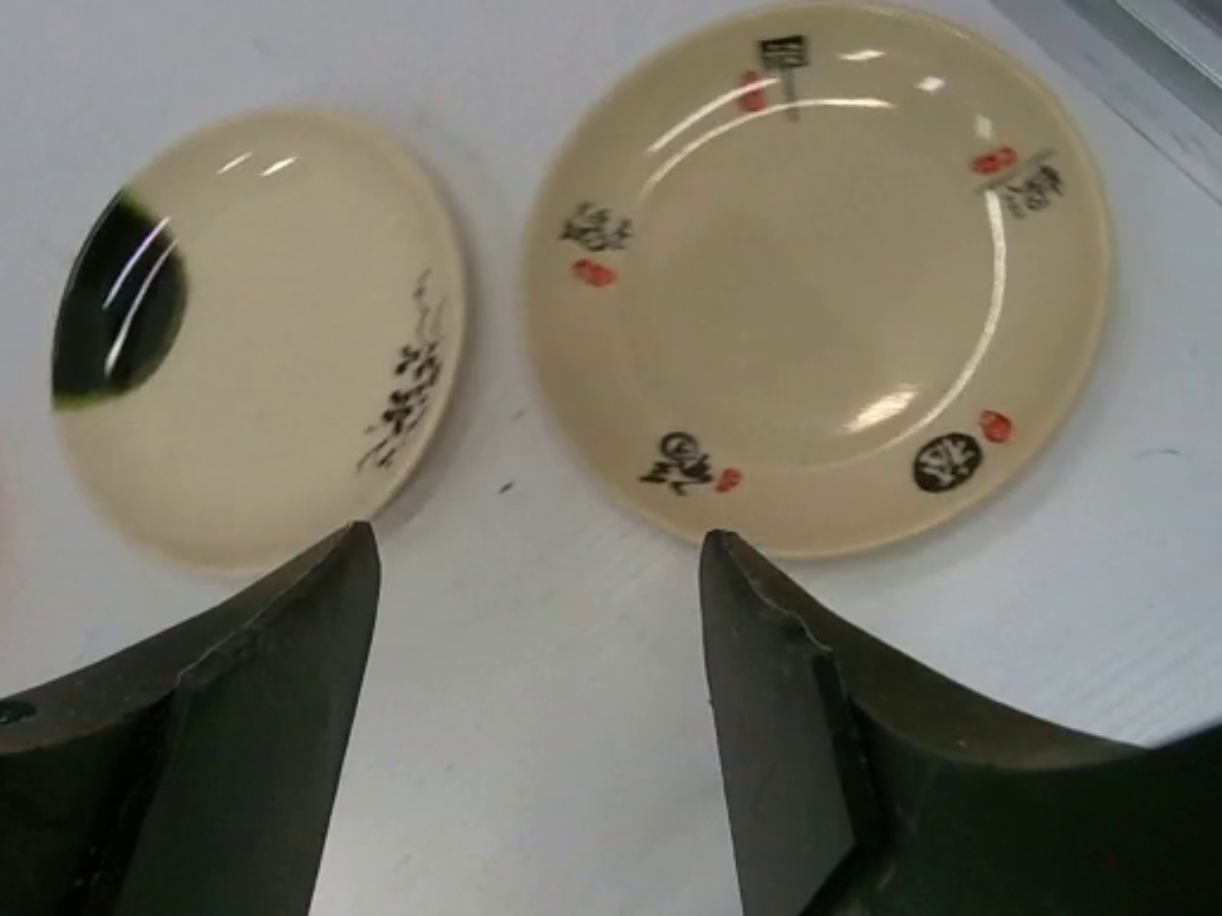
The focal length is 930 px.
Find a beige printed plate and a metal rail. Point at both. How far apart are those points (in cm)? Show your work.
Beige printed plate: at (824, 269), depth ≈ 25.3 cm
Metal rail: at (1147, 10), depth ≈ 25.4 cm
Offset in the image plane ≈ 11.6 cm
Depth offset = 25.4 − 25.3 = 0.1 cm
Straight-line distance = √(offset in the image plane² + depth offset²) = √(11.6² + 0.1²) = 11.6 cm
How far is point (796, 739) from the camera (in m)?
0.09
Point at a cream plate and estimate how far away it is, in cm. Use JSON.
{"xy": [259, 366], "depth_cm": 30.1}
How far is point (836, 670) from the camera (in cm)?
8.8
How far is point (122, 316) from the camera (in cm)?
31.5
